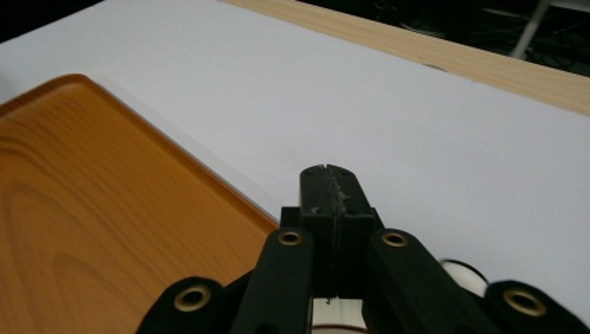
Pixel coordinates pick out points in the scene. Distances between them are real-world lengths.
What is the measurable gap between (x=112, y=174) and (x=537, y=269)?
32.8cm

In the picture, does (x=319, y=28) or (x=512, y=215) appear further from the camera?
(x=319, y=28)

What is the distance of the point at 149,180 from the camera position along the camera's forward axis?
0.259 meters

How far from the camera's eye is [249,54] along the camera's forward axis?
0.374 m

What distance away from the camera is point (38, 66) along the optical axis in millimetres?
414

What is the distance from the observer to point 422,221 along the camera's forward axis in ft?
0.697

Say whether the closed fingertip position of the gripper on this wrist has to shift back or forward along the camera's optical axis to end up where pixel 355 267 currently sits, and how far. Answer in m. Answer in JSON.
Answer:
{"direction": "back", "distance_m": 0.033}

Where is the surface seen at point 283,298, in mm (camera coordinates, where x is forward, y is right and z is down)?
(54, -2, 23)

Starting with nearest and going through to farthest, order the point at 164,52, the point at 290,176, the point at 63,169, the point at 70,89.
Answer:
the point at 290,176, the point at 63,169, the point at 70,89, the point at 164,52

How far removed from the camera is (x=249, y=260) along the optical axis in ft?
0.670

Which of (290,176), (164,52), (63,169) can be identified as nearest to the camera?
(290,176)

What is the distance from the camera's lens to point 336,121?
28.5cm

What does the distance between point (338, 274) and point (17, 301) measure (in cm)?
24.3

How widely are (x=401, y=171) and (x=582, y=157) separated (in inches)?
5.47

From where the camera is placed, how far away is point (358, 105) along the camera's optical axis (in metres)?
0.296

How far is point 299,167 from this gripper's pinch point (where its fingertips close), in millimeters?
142

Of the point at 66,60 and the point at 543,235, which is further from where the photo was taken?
the point at 66,60

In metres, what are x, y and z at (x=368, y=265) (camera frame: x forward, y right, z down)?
(0.073, 0.018, 0.024)

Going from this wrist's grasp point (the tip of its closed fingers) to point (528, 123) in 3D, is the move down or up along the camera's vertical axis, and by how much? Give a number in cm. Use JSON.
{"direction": "up", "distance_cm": 4.5}

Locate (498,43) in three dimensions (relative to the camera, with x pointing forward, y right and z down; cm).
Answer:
(150.4, 102.4, -61.7)

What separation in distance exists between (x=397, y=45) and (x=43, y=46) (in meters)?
0.513

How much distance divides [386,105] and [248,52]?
0.190 meters

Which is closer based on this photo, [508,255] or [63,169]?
[508,255]

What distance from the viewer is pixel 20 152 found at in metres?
0.300

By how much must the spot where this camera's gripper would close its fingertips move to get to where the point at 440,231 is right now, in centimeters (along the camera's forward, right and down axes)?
(9.4, 9.1, 3.8)

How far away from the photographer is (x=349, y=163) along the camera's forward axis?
25.2cm

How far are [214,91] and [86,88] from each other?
161mm
